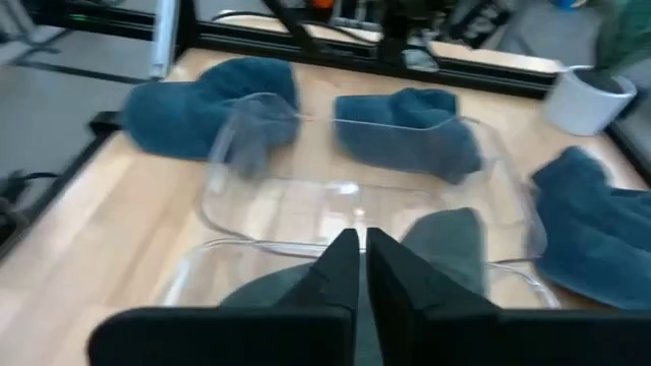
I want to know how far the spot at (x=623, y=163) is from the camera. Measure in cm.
About 48.7 cm from the camera.
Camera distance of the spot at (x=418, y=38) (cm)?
59.7 cm, roughly.
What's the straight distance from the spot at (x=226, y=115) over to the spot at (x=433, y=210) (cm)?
I'd say 26.8 cm.
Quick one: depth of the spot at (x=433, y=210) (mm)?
It's 387 mm away.
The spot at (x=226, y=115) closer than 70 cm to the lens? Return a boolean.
true
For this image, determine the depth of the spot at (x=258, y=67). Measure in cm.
Estimated at 45.4 cm.
